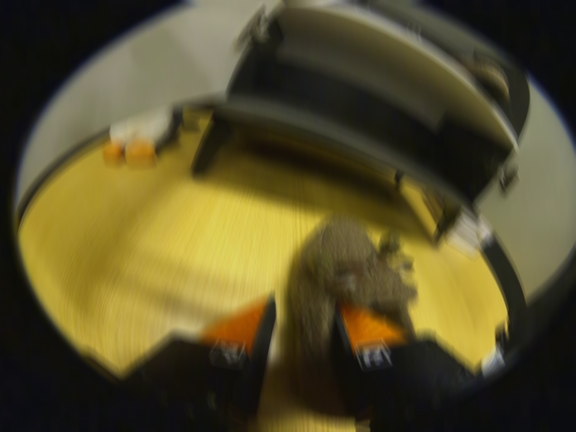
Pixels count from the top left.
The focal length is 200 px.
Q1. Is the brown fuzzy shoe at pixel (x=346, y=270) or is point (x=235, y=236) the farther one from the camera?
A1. As for the brown fuzzy shoe at pixel (x=346, y=270) and point (x=235, y=236), the farther away is point (x=235, y=236).

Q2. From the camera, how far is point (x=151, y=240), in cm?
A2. Point (x=151, y=240) sits 15.1 centimetres from the camera.

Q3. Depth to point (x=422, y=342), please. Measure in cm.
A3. The estimated depth of point (x=422, y=342) from the camera is 5.5 centimetres.

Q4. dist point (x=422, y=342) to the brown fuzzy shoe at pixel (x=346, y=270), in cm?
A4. The distance of point (x=422, y=342) from the brown fuzzy shoe at pixel (x=346, y=270) is about 7.9 centimetres.

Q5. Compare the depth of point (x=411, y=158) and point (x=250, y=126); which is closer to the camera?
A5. The nearer to the camera, of point (x=411, y=158) and point (x=250, y=126), is point (x=250, y=126).

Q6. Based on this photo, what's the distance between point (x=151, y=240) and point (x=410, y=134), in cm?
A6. The vector from point (x=151, y=240) to point (x=410, y=134) has a length of 60.2 centimetres.

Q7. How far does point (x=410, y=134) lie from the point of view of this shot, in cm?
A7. The distance from the camera to point (x=410, y=134) is 40.5 centimetres.

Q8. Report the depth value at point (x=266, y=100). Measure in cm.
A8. From the viewpoint of this photo, point (x=266, y=100) is 24.6 centimetres away.

